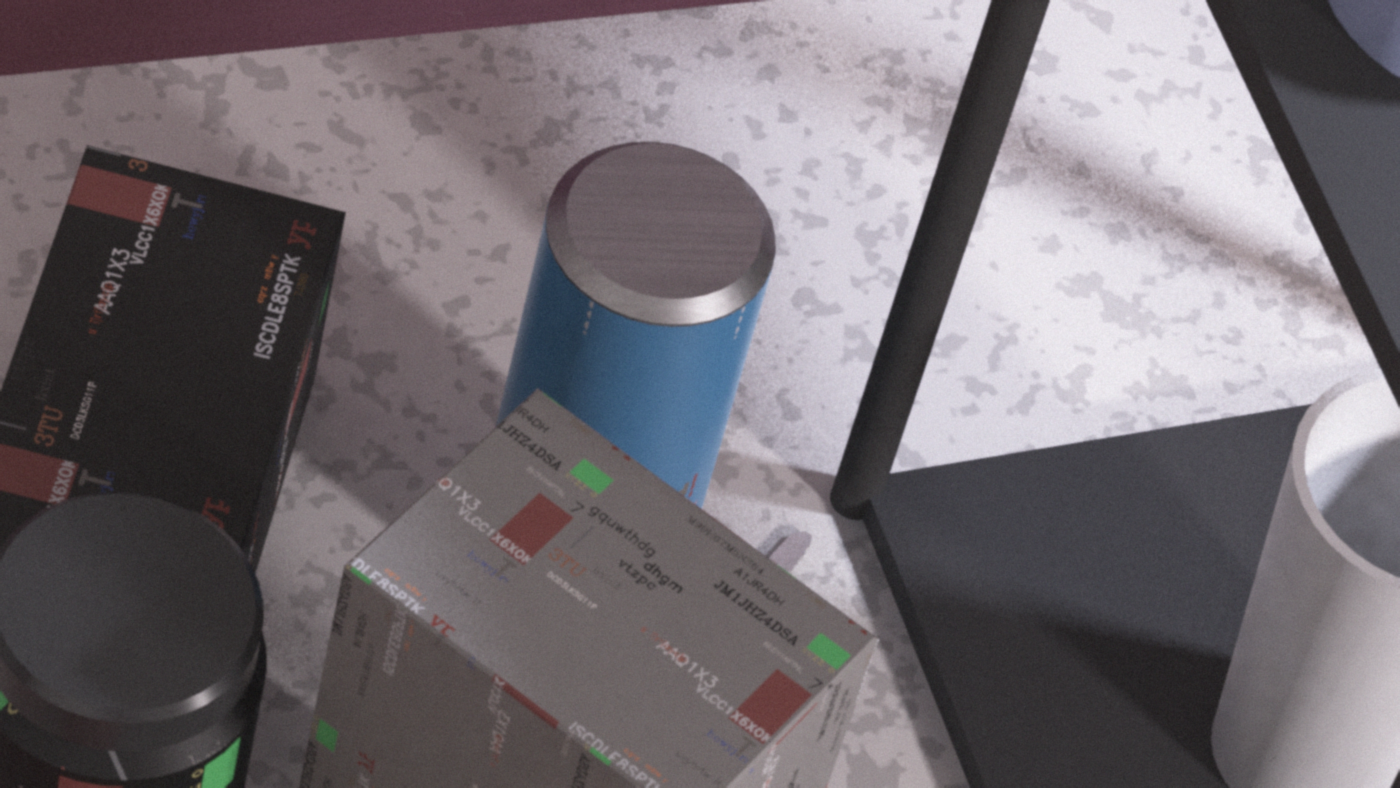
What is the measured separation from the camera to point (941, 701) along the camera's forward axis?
1283mm

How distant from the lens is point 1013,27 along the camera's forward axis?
116.7 cm

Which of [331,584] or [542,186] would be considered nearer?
[331,584]

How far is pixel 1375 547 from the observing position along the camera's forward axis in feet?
4.126

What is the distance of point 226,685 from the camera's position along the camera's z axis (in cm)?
110.2

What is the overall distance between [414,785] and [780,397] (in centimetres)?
24.9

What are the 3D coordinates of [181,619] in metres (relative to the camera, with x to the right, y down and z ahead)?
(-0.110, 0.048, 1.108)

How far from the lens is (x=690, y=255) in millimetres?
1184

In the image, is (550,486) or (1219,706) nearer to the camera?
(550,486)

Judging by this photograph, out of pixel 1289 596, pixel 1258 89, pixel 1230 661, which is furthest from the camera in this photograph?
pixel 1230 661

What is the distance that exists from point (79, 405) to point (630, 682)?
7.73 inches

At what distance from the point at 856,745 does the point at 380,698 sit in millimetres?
203

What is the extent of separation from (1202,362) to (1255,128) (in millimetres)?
85

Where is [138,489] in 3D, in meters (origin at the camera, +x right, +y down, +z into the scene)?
(-0.128, 0.022, 1.200)

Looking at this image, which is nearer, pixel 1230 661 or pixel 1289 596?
pixel 1289 596

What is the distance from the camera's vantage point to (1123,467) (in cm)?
132.9

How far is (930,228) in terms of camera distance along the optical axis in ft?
4.025

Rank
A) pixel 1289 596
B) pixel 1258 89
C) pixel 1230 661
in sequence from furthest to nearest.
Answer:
pixel 1230 661, pixel 1289 596, pixel 1258 89

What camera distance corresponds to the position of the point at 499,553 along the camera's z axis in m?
1.088

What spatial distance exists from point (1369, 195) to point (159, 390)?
0.316 m

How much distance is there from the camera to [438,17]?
155.2 centimetres

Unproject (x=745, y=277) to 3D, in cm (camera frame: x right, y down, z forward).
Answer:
(1.0, -2.6, 118.4)

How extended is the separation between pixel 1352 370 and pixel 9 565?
0.415 meters
